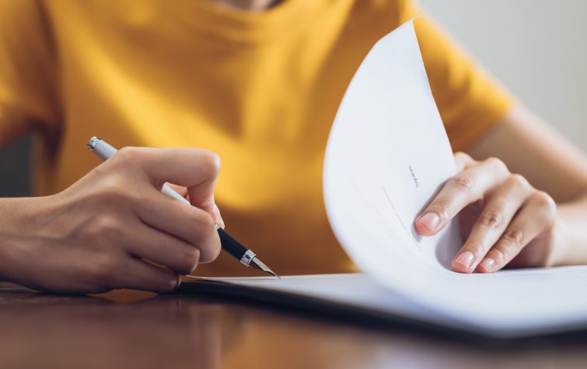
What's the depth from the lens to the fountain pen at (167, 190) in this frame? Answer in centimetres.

47.2 centimetres

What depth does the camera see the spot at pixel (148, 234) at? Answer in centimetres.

45.6 centimetres

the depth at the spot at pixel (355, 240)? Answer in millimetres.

352 millimetres

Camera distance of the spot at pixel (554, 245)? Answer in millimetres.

562 millimetres

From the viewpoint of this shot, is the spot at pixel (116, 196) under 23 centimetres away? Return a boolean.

false

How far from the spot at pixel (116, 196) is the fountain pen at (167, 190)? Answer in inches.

1.1 inches

